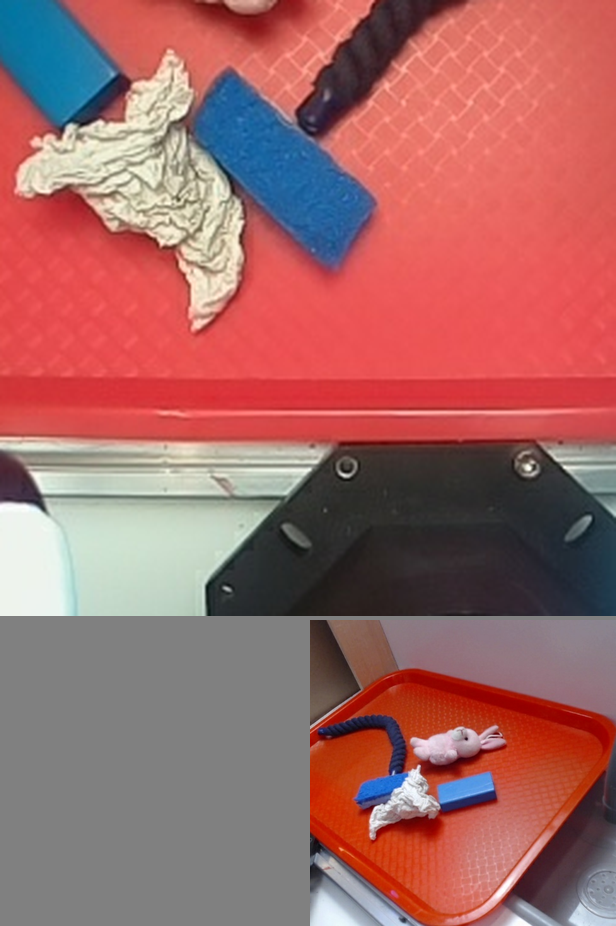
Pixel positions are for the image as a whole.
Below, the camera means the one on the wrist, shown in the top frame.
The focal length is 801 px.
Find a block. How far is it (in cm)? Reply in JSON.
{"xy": [40, 40], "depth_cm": 28.7}
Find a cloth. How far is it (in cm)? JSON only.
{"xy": [152, 179], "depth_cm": 26.3}
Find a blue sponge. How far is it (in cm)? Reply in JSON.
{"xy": [286, 163], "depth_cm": 27.8}
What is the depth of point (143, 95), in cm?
26.4
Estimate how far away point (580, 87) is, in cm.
29.2
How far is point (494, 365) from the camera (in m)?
0.287
